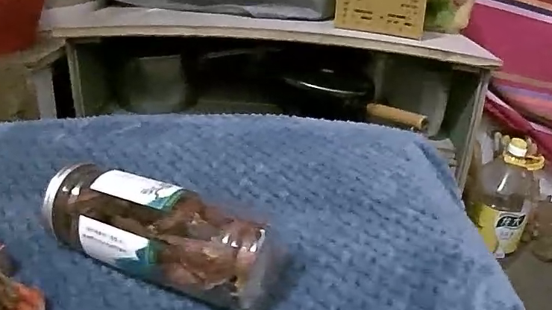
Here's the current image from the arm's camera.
Does the toppled jar have a width larger than 3 cm?
Yes.

Give the depth of the toppled jar relative to the camera.
24.2 cm.

